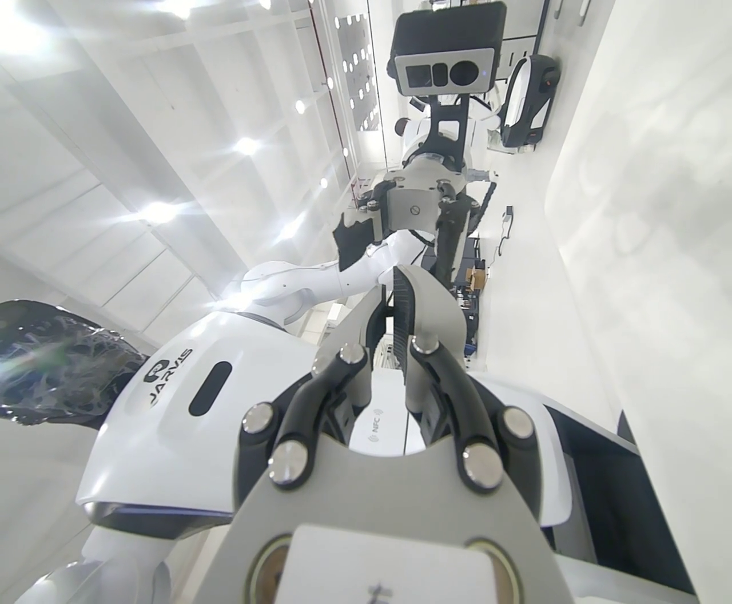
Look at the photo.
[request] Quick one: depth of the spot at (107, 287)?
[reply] 3.28m.
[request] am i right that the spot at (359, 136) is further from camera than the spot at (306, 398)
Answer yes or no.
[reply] Yes.
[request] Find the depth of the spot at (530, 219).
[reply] 2.70m.
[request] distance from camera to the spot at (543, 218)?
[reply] 2.34m.
